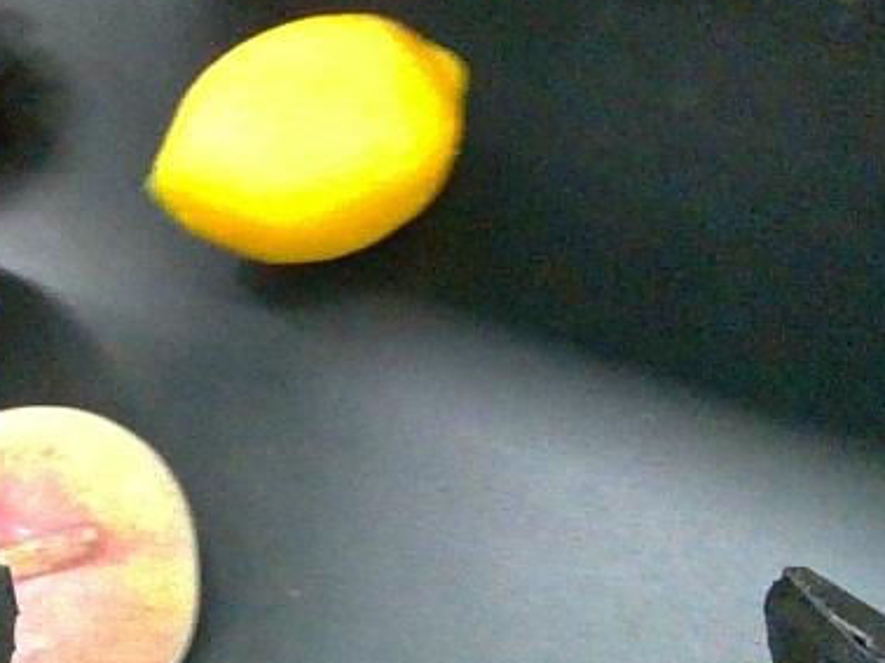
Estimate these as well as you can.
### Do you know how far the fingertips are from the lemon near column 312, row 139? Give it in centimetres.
15.7

